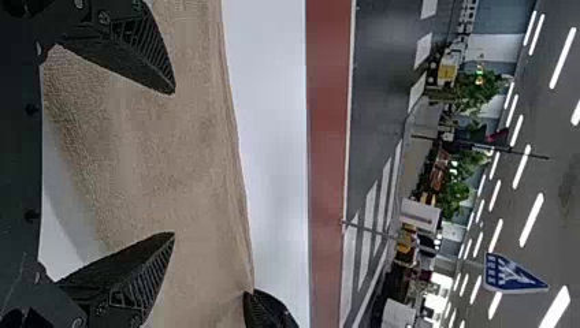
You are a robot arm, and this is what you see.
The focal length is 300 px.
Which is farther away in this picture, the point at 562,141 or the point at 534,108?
The point at 534,108
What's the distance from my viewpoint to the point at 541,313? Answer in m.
Roughly 4.45 metres
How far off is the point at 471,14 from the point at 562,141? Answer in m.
Roughly 9.42 metres
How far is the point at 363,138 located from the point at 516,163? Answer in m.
Roughly 6.88 metres
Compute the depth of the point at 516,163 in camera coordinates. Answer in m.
Roughly 8.16 metres
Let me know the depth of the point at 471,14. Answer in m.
Roughly 12.12 metres
